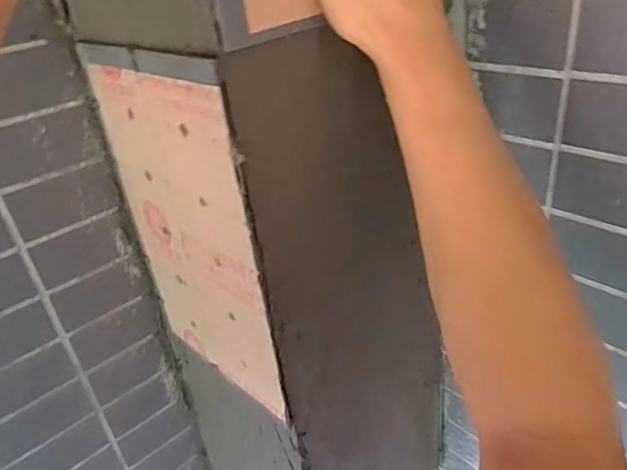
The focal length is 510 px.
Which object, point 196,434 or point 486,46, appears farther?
point 196,434

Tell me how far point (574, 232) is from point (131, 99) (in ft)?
1.101

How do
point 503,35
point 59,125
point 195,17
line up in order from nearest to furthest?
1. point 195,17
2. point 503,35
3. point 59,125

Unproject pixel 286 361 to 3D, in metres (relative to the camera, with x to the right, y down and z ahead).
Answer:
(-0.021, 0.097, 0.392)

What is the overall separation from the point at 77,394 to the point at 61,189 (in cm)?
20.8

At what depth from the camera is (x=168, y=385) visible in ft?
1.896

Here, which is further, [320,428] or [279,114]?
[320,428]

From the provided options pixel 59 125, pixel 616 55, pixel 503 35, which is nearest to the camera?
pixel 616 55

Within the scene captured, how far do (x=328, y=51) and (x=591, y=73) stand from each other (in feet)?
0.545

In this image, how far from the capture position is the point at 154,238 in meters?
0.453

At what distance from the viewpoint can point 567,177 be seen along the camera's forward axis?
0.364 m

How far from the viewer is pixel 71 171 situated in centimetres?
43.3

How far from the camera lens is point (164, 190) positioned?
39.8 centimetres

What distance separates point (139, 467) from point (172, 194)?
36.8 cm

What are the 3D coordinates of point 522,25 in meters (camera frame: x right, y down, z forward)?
(0.140, -0.140, 0.344)

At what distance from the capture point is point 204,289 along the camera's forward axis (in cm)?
41.9

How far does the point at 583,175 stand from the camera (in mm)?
355

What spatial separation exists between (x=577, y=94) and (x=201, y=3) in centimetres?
24.2

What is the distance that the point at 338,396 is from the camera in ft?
1.509

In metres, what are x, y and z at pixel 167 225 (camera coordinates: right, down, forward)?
(-0.119, -0.008, 0.419)

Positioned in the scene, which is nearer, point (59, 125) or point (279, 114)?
point (279, 114)

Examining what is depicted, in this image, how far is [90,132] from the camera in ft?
1.426

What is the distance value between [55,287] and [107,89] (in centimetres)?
18.5
